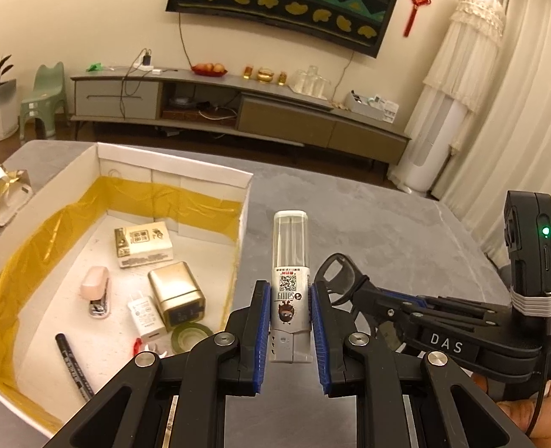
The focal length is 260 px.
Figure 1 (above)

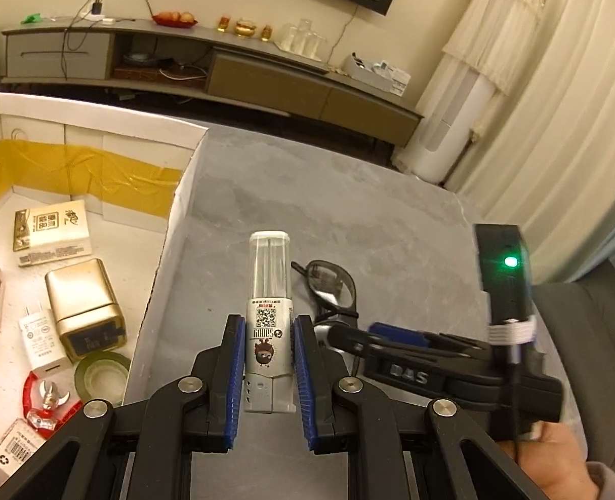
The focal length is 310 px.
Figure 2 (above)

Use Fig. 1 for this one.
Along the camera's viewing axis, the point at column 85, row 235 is 29 centimeters out.
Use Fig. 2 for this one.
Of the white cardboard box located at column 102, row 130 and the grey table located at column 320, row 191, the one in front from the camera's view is the white cardboard box.
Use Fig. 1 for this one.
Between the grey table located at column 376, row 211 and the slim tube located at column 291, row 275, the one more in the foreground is the slim tube.
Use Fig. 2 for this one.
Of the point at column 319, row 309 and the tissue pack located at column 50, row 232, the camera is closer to the tissue pack located at column 50, row 232.
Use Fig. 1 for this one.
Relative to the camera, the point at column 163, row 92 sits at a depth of 130 centimeters.
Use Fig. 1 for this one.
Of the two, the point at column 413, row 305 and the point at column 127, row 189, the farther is the point at column 127, row 189.
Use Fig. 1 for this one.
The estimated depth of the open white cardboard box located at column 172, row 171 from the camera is 30 centimeters.
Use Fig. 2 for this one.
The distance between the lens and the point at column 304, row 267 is 33 centimeters.
